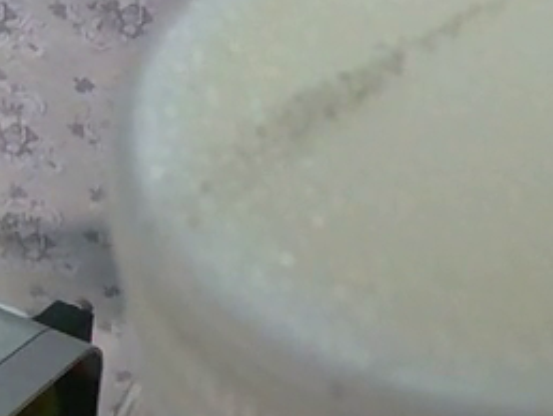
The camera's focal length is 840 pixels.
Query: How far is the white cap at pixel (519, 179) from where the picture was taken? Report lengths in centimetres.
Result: About 6.0 cm
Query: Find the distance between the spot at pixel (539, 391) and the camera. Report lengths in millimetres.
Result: About 50 mm
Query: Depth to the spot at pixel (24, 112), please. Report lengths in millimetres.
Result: About 618 mm
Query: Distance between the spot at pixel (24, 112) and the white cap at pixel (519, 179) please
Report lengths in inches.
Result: About 23.3 in
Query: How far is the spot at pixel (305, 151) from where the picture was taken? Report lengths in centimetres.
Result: About 6.3 cm
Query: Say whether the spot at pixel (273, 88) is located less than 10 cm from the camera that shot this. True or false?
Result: True
